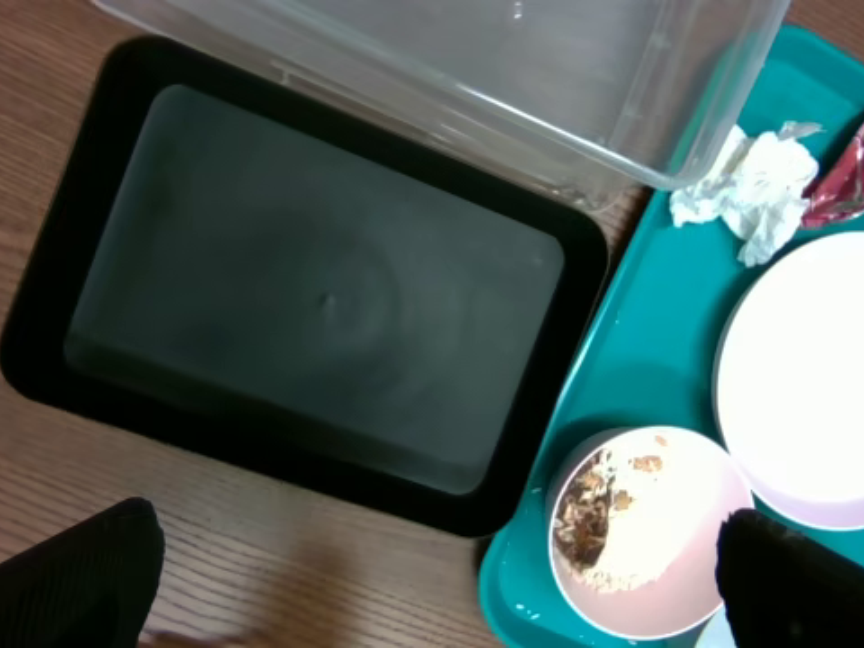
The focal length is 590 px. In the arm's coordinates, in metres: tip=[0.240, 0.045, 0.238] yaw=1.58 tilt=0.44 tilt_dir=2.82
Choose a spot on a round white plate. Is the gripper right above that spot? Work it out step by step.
Round white plate: pixel (850, 362)
Spot straight below the gripper: (376, 367)
Offset right in the picture ≈ 0.305 m
Offset up in the picture ≈ 0.002 m
Picture right, in the arm's axes = (cos(yaw), sin(yaw)) = (cos(1.58), sin(1.58)) = (-0.009, 1.000)
Picture up, in the arm's axes = (-sin(yaw), cos(yaw)) = (-1.000, -0.009)
Move = offset right · picture right + offset up · picture up = 0.305 · (-0.009, 1.000) + 0.002 · (-1.000, -0.009) = (-0.005, 0.305) m
New position = tip + move = (0.240, 0.045) + (-0.005, 0.305) = (0.235, 0.350) m
Length of the move = √((-0.005)² + 0.305²) = 0.305 m
Lined up (within 0.02 m)? 0.305 ≥ 0.02, so no
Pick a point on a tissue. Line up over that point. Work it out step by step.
Tissue: pixel (751, 189)
Spot straight below the gripper: (376, 367)
Offset right in the picture ≈ 0.213 m
Offset up in the picture ≈ 0.105 m
Picture right, in the arm's axes = (cos(yaw), sin(yaw)) = (cos(1.58), sin(1.58)) = (-0.009, 1.000)
Picture up, in the arm's axes = (-sin(yaw), cos(yaw)) = (-1.000, -0.009)
Move = offset right · picture right + offset up · picture up = 0.213 · (-0.009, 1.000) + 0.105 · (-1.000, -0.009) = (-0.107, 0.212) m
New position = tip + move = (0.240, 0.045) + (-0.107, 0.212) = (0.133, 0.257) m
Length of the move = √((-0.107)² + 0.212²) = 0.237 m
Lined up to begin with (within 0.02 m)? 0.237 ≥ 0.02, so no
